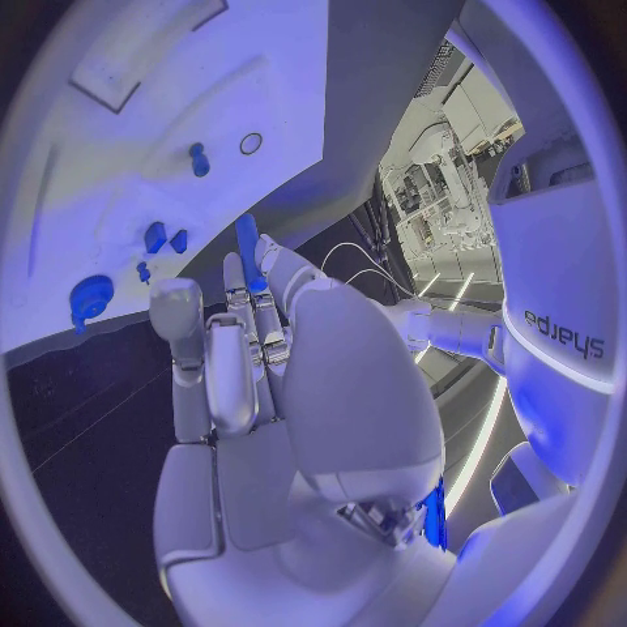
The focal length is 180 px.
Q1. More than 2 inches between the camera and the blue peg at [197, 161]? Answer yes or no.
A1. yes

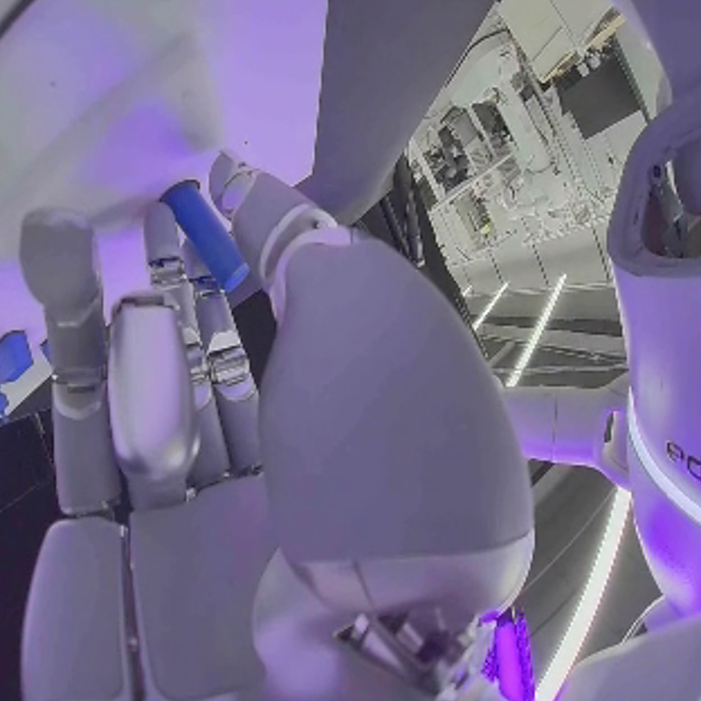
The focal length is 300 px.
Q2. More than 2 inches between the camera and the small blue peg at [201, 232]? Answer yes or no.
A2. yes

